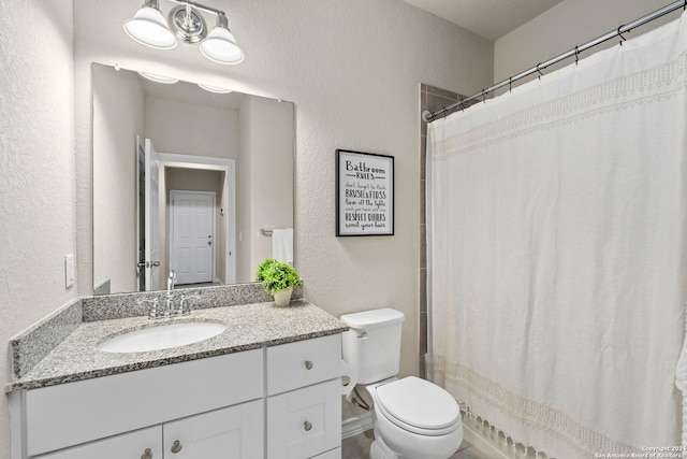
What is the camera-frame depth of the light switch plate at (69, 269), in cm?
119.1
